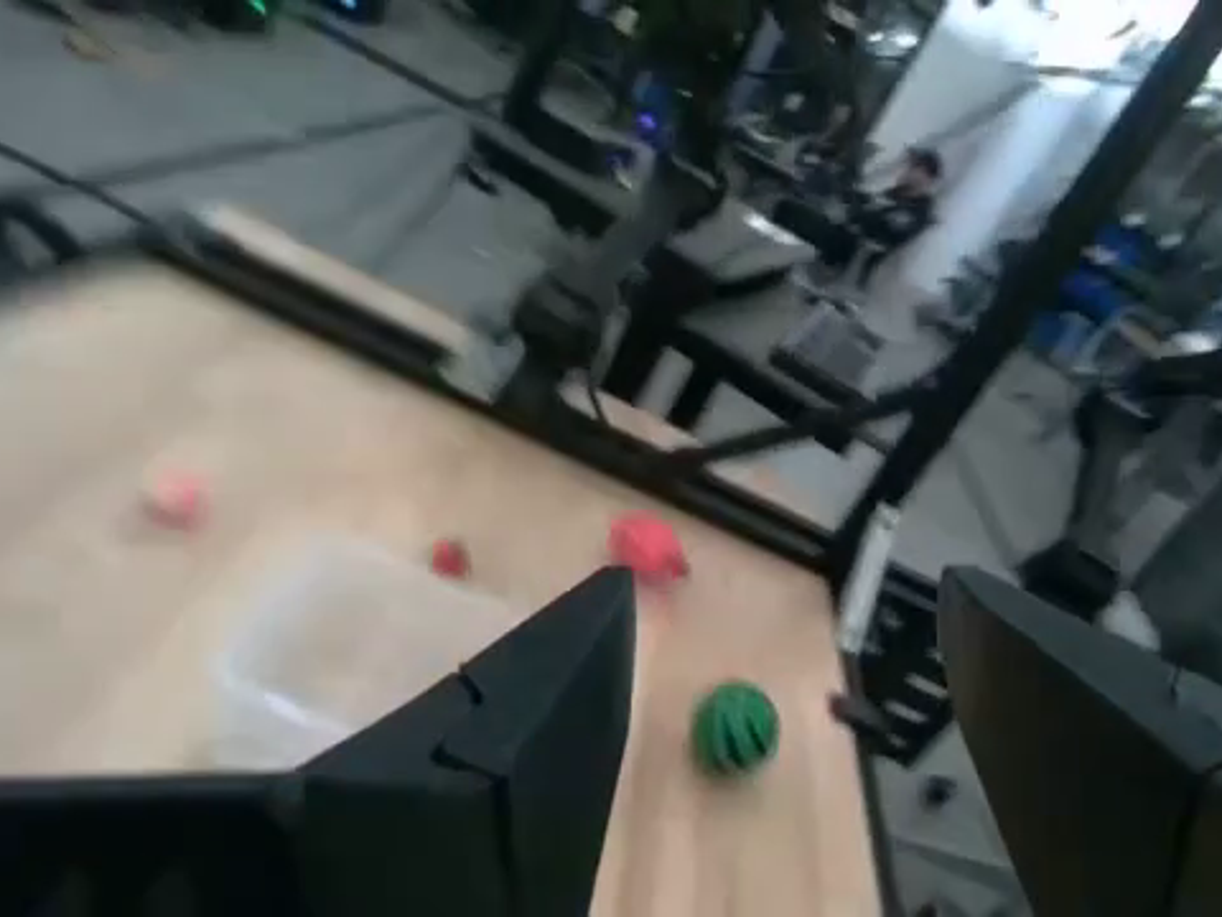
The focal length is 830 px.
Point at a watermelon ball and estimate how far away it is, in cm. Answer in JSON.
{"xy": [739, 722], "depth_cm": 54.1}
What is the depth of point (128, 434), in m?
0.543
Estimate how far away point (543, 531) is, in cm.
68.2
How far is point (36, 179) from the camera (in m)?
2.272
